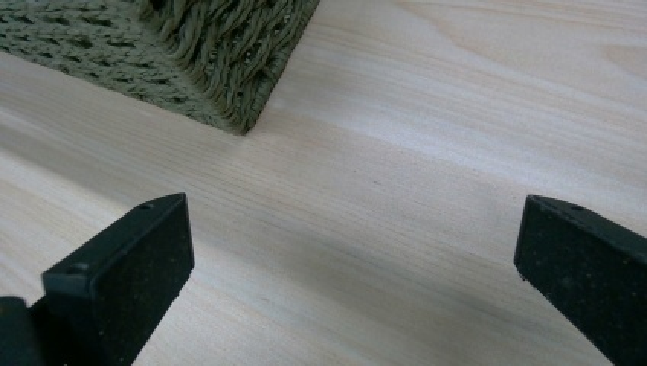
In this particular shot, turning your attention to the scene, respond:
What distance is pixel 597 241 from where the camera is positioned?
0.067m

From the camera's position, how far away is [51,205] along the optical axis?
0.520 ft

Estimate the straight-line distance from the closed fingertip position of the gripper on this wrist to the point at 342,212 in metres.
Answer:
0.018

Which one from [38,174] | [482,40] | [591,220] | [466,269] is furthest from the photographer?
[38,174]

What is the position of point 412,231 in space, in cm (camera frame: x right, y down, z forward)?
(3.4, 1.7, 12.3)

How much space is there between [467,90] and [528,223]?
0.231 feet

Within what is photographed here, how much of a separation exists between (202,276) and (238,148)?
0.185ft

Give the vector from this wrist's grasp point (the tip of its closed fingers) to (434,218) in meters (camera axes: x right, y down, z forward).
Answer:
(0.033, 0.005, 0.011)

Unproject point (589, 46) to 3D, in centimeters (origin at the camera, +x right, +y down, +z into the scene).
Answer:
(10.7, -5.5, 13.1)

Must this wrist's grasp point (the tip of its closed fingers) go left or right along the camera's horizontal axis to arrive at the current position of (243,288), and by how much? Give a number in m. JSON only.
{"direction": "left", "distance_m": 0.040}

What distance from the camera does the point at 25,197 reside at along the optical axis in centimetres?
16.3

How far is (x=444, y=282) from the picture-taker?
116 millimetres

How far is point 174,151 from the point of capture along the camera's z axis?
154mm

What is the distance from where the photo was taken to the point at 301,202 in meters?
0.135

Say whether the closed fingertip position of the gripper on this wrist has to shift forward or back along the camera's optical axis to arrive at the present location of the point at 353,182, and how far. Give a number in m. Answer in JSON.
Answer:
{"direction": "forward", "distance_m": 0.021}

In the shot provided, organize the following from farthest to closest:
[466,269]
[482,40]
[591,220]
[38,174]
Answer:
[38,174] → [482,40] → [466,269] → [591,220]

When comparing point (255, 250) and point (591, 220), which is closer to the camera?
point (591, 220)

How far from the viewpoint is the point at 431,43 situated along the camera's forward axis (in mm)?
145

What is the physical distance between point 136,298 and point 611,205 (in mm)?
146

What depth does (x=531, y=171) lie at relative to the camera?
0.121m

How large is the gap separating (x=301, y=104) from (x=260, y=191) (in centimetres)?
4.3

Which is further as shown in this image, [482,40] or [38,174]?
[38,174]

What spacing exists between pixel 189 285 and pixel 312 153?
73 millimetres

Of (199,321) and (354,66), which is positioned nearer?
(199,321)

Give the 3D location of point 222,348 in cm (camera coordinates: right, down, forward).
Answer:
(-3.7, 6.2, 12.3)

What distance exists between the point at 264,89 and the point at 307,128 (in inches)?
1.06

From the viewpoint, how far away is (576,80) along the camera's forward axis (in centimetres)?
12.8
